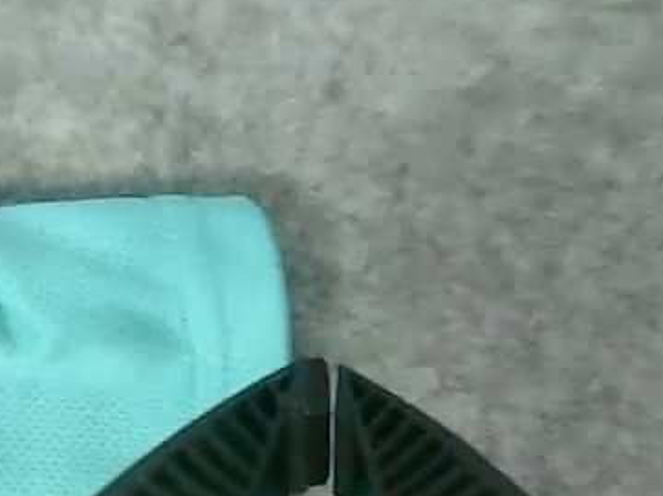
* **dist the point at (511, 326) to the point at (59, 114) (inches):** 3.9
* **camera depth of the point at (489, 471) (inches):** 4.1
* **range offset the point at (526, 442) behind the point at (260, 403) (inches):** 2.2
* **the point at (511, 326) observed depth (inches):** 6.8
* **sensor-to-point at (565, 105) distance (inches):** 6.6
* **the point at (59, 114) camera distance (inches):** 6.1
